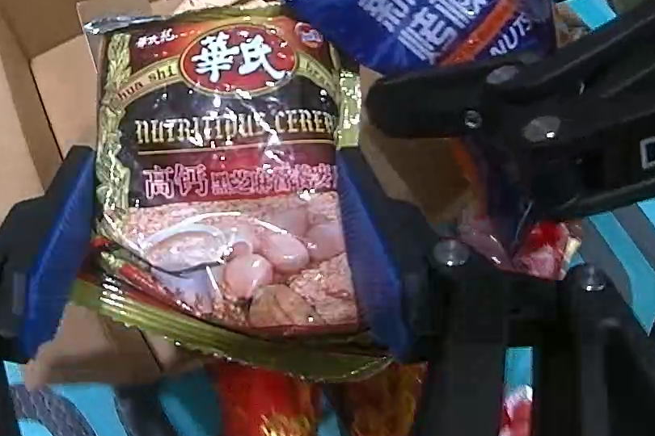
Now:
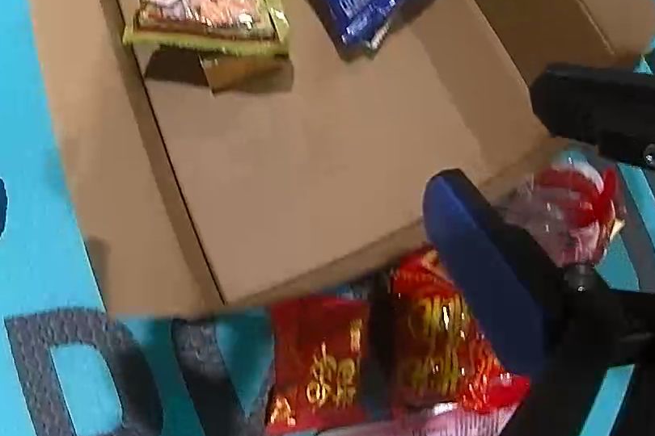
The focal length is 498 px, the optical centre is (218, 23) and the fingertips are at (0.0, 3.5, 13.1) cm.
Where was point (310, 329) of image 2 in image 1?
[257, 391]
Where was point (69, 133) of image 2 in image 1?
out of view
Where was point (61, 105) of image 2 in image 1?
out of view
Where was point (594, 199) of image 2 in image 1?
[543, 224]
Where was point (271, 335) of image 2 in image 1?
[218, 401]
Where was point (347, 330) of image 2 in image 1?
[295, 390]
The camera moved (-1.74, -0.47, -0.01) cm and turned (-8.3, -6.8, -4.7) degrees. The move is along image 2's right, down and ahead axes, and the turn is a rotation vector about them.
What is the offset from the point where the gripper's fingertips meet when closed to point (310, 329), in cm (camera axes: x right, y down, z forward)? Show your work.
Same point in image 1: (257, 391)
Lens distortion: too large to triangulate
Estimated depth: about 21.6 cm
Right of the camera: about 4.7 cm
Down from the camera: about 15.7 cm
From the fingertips = (right, down, depth) - fingertips = (4.7, 15.7, 21.6) - (0.0, 3.5, 13.1) = (4.7, 12.2, 8.5) cm
Between the fingers? no
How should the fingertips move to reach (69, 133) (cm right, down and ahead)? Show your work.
Same point in image 1: out of view, so can't triangulate
Estimated depth: about 18.3 cm
Right of the camera: about -5.8 cm
Down from the camera: about 4.3 cm
From the fingertips = (right, down, depth) - fingertips = (-5.8, 4.3, 18.3) - (0.0, 3.5, 13.1) = (-5.8, 0.8, 5.2) cm
Between the fingers? no
